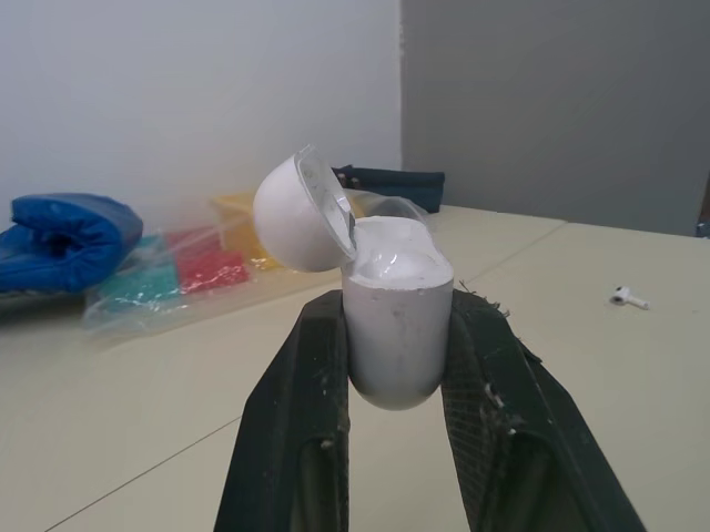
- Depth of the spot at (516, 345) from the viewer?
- 0.069 m
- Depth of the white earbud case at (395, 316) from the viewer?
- 0.073 m
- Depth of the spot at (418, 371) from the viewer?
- 0.077 m
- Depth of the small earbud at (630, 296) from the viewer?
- 0.390 m
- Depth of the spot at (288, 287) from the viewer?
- 0.474 m
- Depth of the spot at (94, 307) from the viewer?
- 0.412 m
